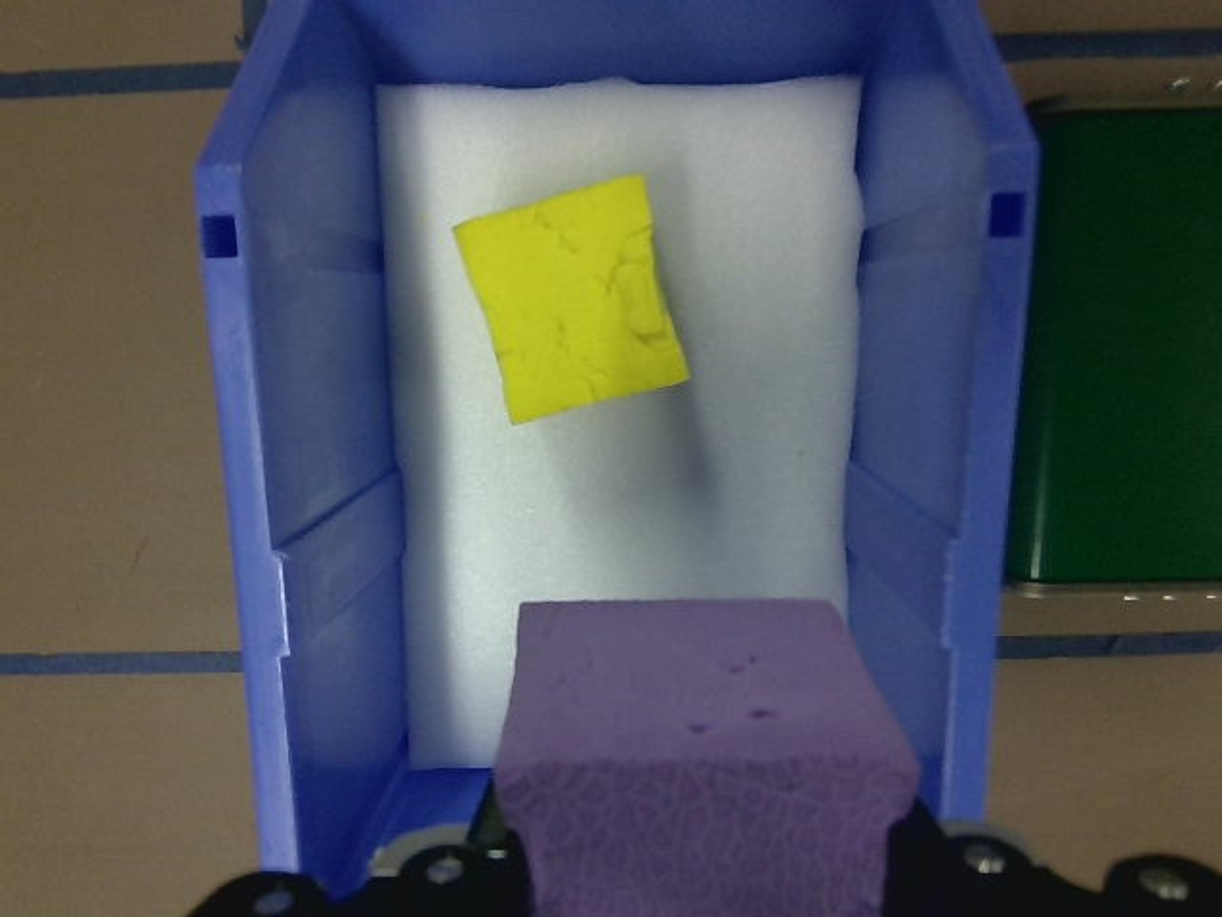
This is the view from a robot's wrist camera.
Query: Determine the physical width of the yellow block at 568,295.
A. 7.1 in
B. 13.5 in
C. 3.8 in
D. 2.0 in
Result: D
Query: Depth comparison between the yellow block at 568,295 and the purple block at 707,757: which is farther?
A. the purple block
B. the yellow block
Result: B
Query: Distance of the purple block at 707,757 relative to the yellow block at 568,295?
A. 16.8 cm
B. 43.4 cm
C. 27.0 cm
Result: A
